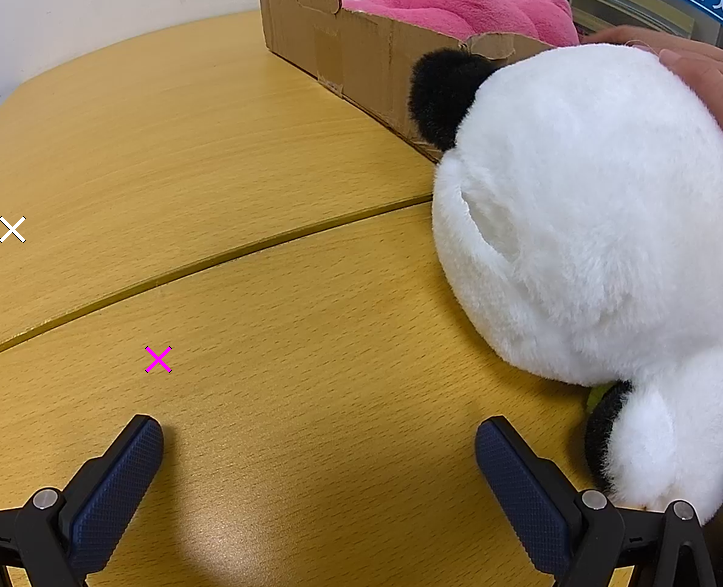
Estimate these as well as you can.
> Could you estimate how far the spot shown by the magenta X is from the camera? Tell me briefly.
Its depth is about 12.5 cm.
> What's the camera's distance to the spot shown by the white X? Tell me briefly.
About 15.9 cm.
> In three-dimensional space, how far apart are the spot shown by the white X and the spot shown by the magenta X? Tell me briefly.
I'd say 16.5 cm.
